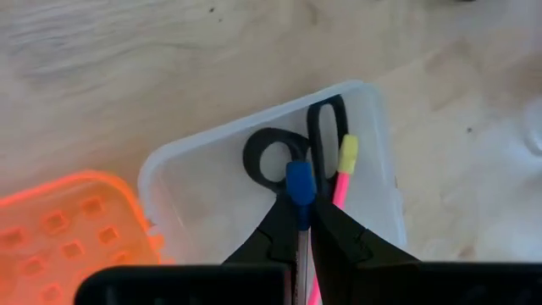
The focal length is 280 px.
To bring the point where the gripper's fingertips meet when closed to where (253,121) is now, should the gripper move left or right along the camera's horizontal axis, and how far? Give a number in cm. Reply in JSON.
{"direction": "left", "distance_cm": 2.1}

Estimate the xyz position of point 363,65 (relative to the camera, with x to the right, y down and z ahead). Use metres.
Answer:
(0.063, -0.062, 0.190)

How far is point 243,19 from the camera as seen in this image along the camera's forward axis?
0.500ft

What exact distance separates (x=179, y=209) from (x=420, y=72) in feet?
0.663

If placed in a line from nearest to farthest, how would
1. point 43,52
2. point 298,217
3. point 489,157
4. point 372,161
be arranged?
point 298,217 → point 43,52 → point 372,161 → point 489,157

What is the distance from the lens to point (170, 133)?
148mm

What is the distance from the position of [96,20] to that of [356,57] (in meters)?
0.152

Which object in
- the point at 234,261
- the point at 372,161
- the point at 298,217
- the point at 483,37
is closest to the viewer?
the point at 234,261

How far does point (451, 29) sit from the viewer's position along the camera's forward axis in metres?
0.218

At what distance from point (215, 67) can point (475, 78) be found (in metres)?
0.230

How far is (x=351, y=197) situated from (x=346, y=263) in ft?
0.479

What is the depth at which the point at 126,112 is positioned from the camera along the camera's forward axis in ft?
0.454

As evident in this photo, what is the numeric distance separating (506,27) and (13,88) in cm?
35.8

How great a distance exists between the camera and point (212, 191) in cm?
16.1

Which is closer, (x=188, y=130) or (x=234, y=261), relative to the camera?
(x=234, y=261)

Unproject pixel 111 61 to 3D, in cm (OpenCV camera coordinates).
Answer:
(-7.8, -4.5, 13.1)

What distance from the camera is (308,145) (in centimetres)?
17.2

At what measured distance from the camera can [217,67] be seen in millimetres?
152

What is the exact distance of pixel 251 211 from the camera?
171mm

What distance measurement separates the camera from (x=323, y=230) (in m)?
0.078

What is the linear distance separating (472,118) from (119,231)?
29.4cm

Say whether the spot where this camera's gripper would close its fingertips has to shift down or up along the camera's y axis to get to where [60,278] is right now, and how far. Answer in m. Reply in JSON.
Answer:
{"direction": "down", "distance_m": 0.042}

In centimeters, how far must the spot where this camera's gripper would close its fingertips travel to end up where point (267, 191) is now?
6.6

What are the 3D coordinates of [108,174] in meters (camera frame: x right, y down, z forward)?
(-0.084, 0.010, 0.139)

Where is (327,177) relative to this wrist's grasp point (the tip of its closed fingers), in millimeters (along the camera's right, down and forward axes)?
(26, -4, 74)

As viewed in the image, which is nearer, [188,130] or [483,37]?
[188,130]
